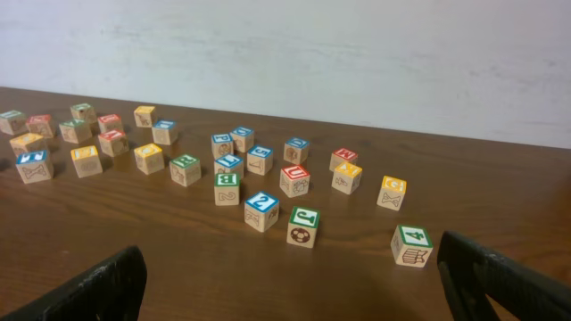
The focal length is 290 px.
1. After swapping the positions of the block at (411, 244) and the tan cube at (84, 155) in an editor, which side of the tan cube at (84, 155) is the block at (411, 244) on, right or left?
Left
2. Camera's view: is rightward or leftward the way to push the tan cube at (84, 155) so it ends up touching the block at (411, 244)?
Rightward
